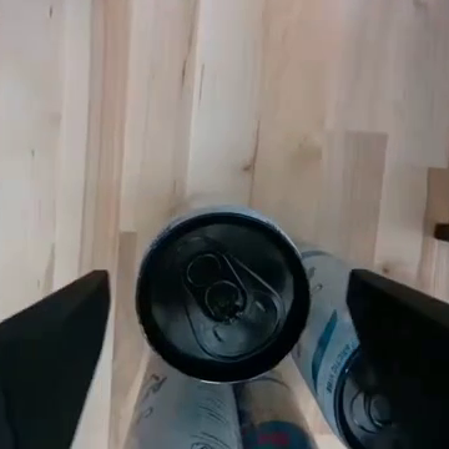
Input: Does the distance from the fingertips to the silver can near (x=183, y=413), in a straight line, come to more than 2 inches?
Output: Yep
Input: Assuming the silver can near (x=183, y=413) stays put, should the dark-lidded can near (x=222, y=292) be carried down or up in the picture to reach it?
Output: Down
